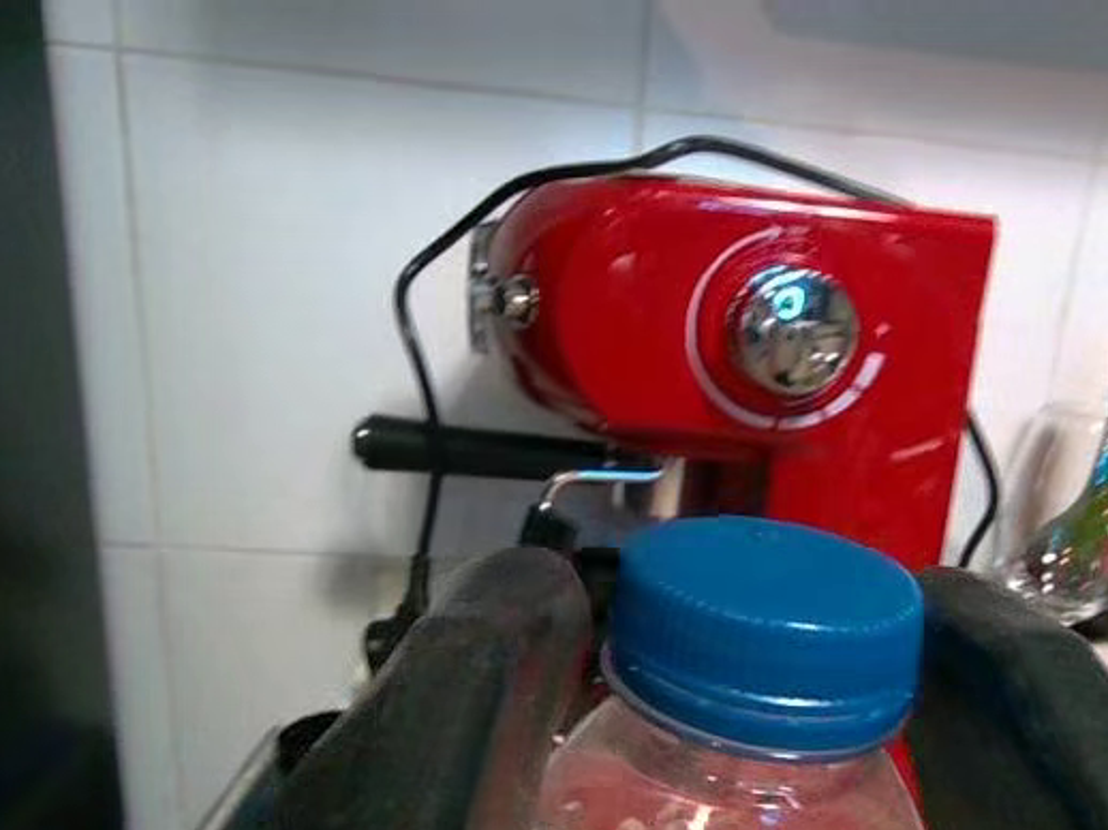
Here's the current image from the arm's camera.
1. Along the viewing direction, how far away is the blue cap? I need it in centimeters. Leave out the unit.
7.7
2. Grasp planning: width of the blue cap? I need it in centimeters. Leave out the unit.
3.0
